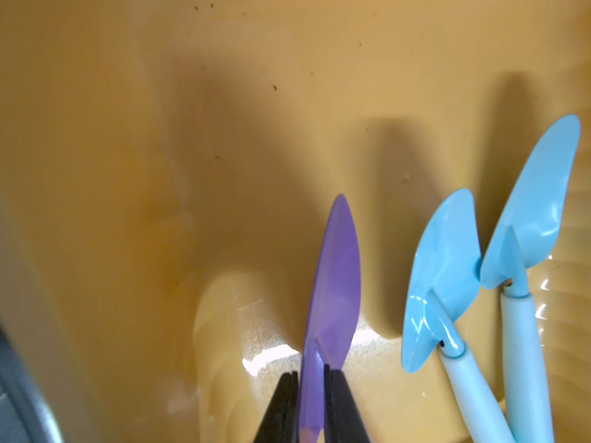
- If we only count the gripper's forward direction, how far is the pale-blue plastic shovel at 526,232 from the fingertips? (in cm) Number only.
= 8.6
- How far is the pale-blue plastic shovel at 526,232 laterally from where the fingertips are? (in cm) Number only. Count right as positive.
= 13.3
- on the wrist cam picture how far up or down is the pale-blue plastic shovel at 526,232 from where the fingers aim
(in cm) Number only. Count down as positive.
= -1.6
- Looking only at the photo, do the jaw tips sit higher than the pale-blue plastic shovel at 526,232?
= no
